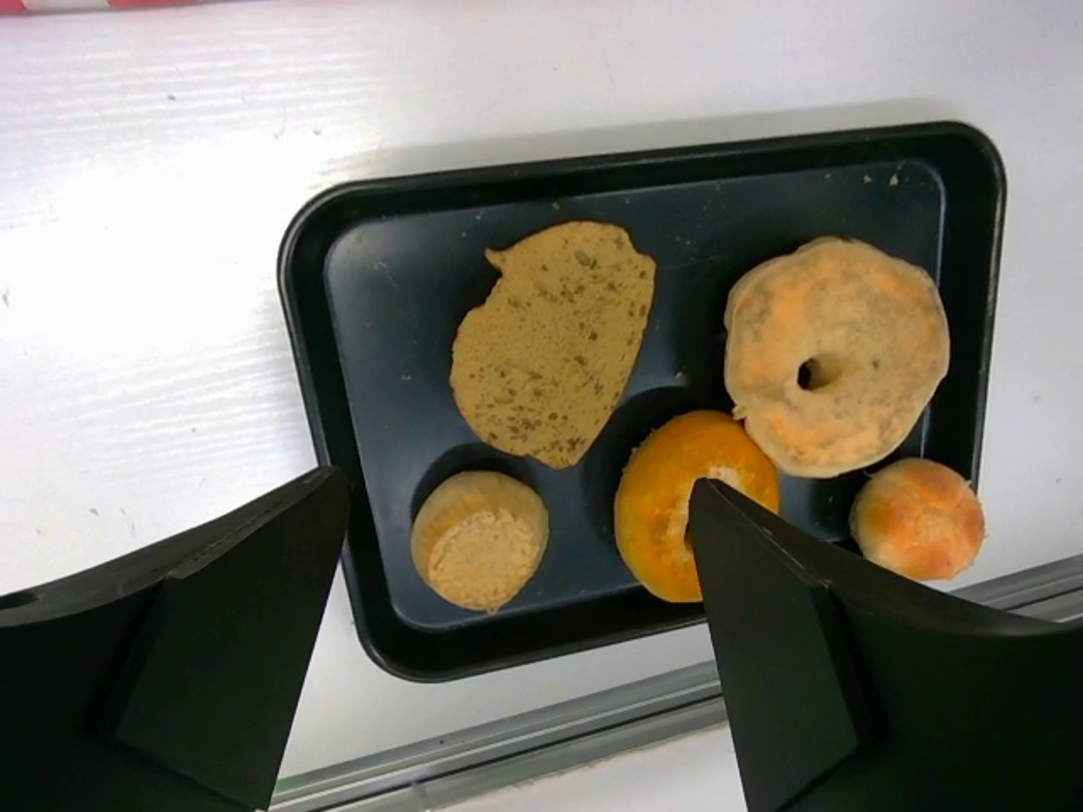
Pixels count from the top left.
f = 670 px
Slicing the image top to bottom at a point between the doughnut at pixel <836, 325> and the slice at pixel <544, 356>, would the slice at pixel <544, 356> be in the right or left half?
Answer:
Left.
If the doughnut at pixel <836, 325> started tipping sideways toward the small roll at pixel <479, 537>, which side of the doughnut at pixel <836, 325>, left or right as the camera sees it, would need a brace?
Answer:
Left.
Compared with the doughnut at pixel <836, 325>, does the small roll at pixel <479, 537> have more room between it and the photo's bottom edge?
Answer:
No.
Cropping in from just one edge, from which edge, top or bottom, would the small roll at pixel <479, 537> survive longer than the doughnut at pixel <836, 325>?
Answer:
Top.
